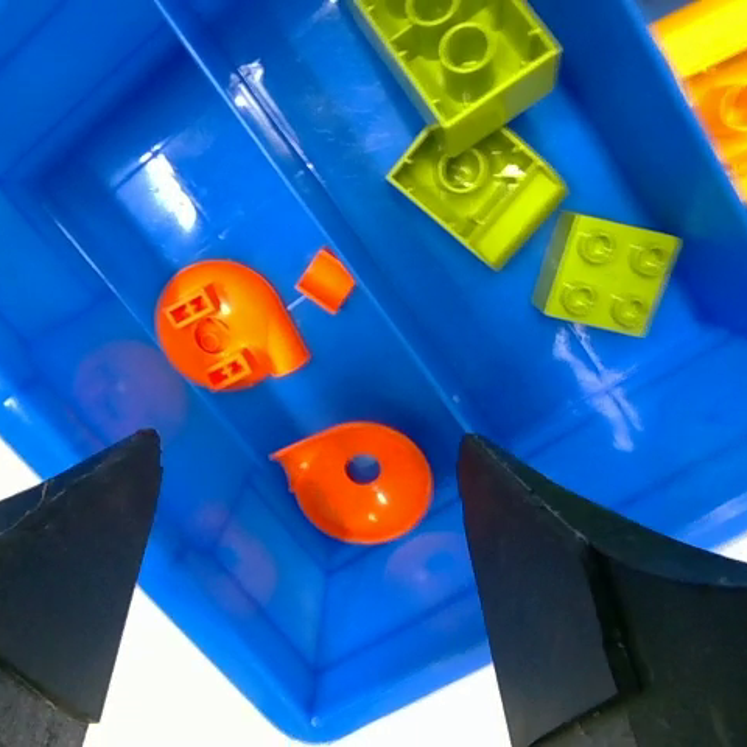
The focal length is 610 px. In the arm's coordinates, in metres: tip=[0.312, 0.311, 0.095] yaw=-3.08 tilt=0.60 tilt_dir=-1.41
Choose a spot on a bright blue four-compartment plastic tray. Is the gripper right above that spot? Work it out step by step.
Bright blue four-compartment plastic tray: pixel (30, 159)
Spot straight below the gripper: (331, 364)
Offset right in the image ≈ -0.094 m
Offset up in the image ≈ 0.071 m
Image right, in the arm's axes = (cos(yaw), sin(yaw)) = (cos(-3.08), sin(-3.08)) = (-0.998, -0.062)
Image up, in the arm's axes = (-sin(yaw), cos(yaw)) = (0.062, -0.998)
Move = offset right × image right + offset up × image up = -0.094 × (-0.998, -0.062) + 0.071 × (0.062, -0.998) = (0.098, -0.065) m
Goal = tip + move = (0.312, 0.311) + (0.098, -0.065) = (0.410, 0.246) m
Distance to move = √(0.098² + (-0.065)²) = 0.118 m
Lined up (within 0.02 m)? 0.118 ≥ 0.02, so no
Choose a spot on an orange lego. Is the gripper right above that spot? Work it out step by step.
Orange lego: pixel (227, 333)
Spot straight below the gripper: (331, 364)
Offset right in the image ≈ -0.035 m
Offset up in the image ≈ 0.013 m
Image right, in the arm's axes = (cos(yaw), sin(yaw)) = (cos(-3.08), sin(-3.08)) = (-0.998, -0.062)
Image up, in the arm's axes = (-sin(yaw), cos(yaw)) = (0.062, -0.998)
Move = offset right × image right + offset up × image up = -0.035 × (-0.998, -0.062) + 0.013 × (0.062, -0.998) = (0.036, -0.011) m
Goal = tip + move = (0.312, 0.311) + (0.036, -0.011) = (0.348, 0.300) m
Distance to move = √(0.036² + (-0.011)²) = 0.038 m
Lined up (within 0.02 m)? 0.038 ≥ 0.02, so no
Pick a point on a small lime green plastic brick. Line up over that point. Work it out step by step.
Small lime green plastic brick: pixel (604, 271)
Spot straight below the gripper: (331, 364)
Offset right in the image ≈ 0.085 m
Offset up in the image ≈ 0.036 m
Image right, in the arm's axes = (cos(yaw), sin(yaw)) = (cos(-3.08), sin(-3.08)) = (-0.998, -0.062)
Image up, in the arm's axes = (-sin(yaw), cos(yaw)) = (0.062, -0.998)
Move = offset right × image right + offset up × image up = 0.085 × (-0.998, -0.062) + 0.036 × (0.062, -0.998) = (-0.083, -0.041) m
Goal = tip + move = (0.312, 0.311) + (-0.083, -0.041) = (0.229, 0.270) m
Distance to move = √((-0.083)² + (-0.041)²) = 0.093 m
Lined up before the move (within 0.02 m)? 0.093 ≥ 0.02, so no
